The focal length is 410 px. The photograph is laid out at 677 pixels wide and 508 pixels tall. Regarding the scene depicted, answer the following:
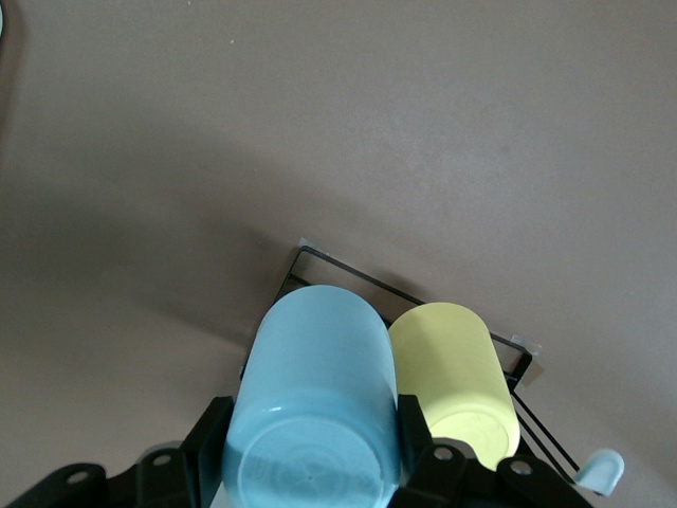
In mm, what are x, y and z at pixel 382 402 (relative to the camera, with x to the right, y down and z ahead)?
(13, 47, 133)

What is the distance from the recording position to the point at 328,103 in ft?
1.035

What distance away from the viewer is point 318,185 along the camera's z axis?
1.084 ft

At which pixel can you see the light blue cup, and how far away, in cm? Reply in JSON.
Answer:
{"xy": [316, 402], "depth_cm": 12.0}

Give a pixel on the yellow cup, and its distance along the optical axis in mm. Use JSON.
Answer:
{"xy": [455, 370], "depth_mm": 222}

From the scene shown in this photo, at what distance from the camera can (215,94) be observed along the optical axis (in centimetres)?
31.0

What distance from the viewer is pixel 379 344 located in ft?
0.555

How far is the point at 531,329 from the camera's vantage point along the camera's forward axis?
0.370m

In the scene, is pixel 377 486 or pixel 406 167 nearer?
pixel 377 486

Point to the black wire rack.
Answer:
(339, 265)

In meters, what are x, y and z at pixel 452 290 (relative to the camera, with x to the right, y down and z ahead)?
(0.096, 0.028, 0.357)

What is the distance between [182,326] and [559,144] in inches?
13.80

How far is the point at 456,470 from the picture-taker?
105 millimetres

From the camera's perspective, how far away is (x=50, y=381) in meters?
0.361

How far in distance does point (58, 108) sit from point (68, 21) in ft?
0.201

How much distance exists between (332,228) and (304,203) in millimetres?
31

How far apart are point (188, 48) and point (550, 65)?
0.276 m

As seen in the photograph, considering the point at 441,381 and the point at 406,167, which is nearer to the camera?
the point at 441,381

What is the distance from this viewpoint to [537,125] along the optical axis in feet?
1.072

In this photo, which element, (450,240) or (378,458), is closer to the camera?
(378,458)
